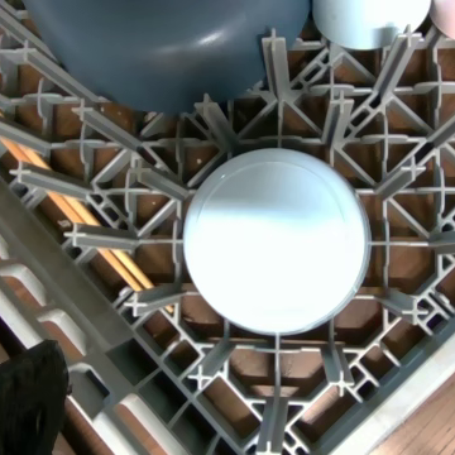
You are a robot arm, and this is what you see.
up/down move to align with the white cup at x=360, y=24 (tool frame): 7.9cm up
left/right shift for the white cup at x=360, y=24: 6.0cm right
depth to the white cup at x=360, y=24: 24.8cm
